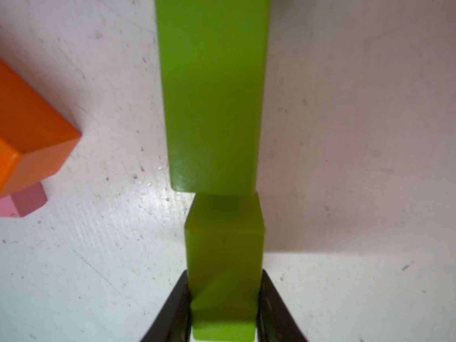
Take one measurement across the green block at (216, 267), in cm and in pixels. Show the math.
Physical span ≈ 2.9 cm
Edges: (188, 268), (261, 267)
Apparent span = sqrt((261 - 188)^2 + (268 - 267)^2) = 73 px
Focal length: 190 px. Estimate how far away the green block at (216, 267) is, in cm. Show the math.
Distance from the camera = focal length * physical span / apparent span = 190 * 2.9 / 73 = 7.5 cm
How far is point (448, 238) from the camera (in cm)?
9.5
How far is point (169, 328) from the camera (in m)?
0.06
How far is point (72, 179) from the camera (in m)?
0.10
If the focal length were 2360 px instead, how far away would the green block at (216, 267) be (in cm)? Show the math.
Distance from the camera = focal length * physical span / apparent span = 2360 * 2.9 / 73 = 93.8 cm
